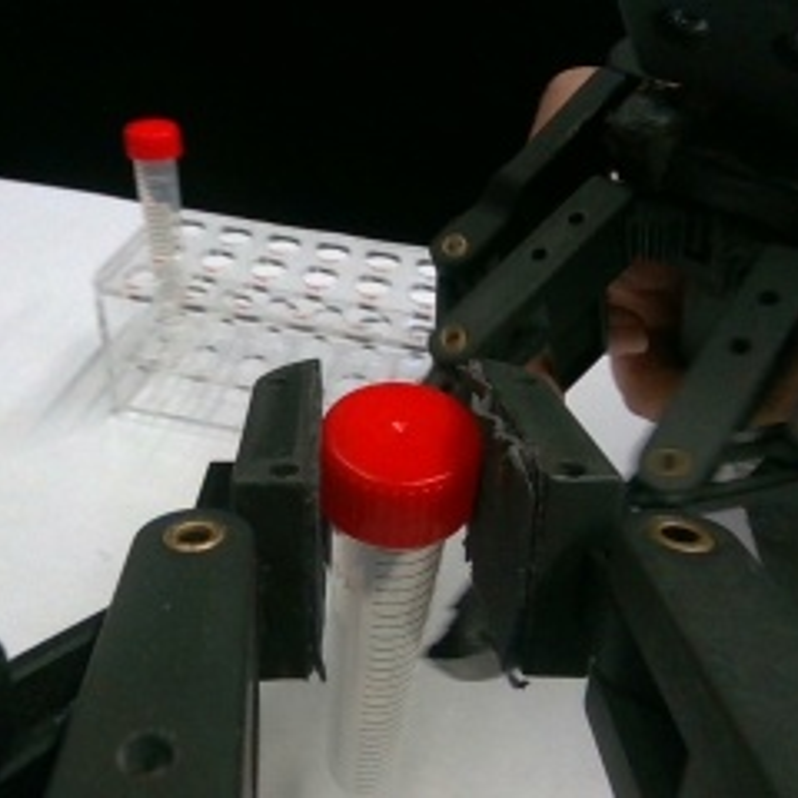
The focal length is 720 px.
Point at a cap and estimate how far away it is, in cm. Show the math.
Location: (400, 437)
Endpoints: (402, 384), (402, 546)
Span in the image = 546 − 384 = 162 px
Real span ≈ 2.0 cm
Depth = focal length × real span ÷ span in the image = 720 × 2.0 ÷ 162 = 8.9 cm
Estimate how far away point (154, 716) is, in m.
0.05
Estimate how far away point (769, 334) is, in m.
0.12
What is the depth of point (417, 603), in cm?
9.7
